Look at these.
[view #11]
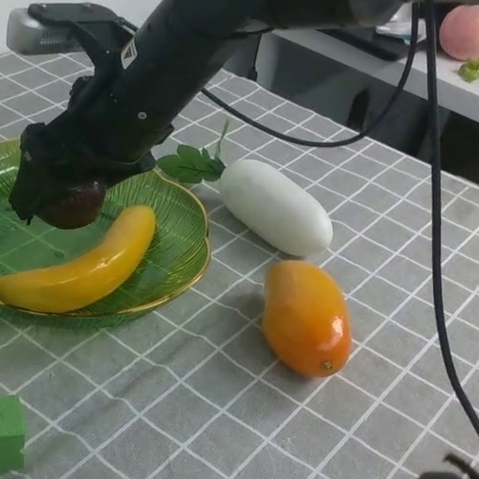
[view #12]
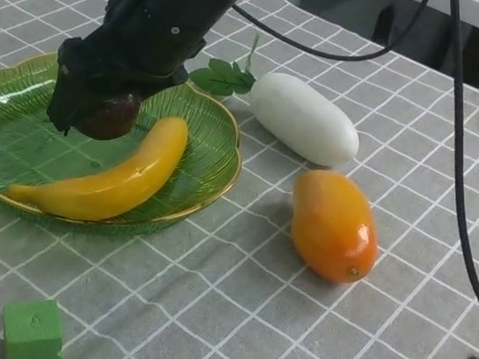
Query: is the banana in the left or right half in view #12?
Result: left
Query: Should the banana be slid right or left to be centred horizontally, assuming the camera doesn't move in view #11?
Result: right
